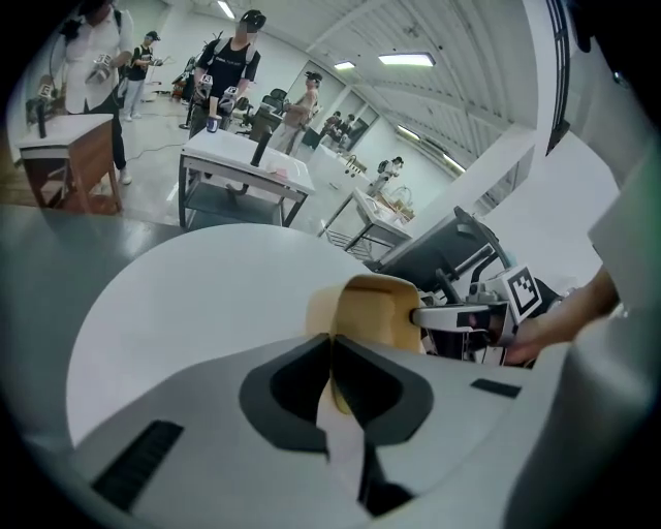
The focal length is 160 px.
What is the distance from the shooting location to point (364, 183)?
147.63 inches

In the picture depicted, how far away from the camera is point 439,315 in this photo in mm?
169

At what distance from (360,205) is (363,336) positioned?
4.272 ft

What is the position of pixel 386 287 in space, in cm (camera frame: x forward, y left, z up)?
(19.9, -7.5, -3.5)

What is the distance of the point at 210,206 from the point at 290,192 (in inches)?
19.60

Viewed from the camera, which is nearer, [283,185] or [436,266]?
[283,185]

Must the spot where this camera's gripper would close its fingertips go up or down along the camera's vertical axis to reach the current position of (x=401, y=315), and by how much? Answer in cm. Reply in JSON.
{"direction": "down", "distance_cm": 2.4}

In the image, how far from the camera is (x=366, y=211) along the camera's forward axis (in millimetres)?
1251

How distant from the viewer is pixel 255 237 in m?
0.208

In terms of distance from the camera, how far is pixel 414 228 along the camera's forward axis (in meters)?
1.571

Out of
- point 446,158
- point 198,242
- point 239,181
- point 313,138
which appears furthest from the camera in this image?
point 313,138

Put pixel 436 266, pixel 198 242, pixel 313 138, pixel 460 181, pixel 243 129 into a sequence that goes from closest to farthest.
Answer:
pixel 198 242 < pixel 436 266 < pixel 460 181 < pixel 243 129 < pixel 313 138

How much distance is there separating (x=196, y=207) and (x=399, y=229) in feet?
5.100

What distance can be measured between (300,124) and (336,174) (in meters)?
1.637

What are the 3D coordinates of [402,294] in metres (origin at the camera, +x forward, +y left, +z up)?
(0.208, -0.102, -0.047)

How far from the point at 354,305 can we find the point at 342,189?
3999mm

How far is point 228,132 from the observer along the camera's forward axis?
0.678 meters

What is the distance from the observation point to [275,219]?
1.030 m

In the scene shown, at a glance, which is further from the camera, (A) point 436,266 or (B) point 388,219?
(B) point 388,219

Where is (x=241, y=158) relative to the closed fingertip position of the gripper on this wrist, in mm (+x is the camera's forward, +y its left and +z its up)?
(490, 433, 545)

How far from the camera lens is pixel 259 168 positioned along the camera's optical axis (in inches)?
25.31

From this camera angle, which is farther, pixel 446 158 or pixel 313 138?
pixel 313 138

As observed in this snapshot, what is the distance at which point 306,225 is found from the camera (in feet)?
6.473

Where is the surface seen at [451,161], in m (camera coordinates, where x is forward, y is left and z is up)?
(3.234, -3.366, 2.792)

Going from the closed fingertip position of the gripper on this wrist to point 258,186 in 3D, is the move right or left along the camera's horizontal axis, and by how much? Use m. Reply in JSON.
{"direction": "left", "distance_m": 0.374}

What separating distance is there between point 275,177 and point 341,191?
10.736ft

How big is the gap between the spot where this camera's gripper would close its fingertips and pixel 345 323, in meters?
0.076
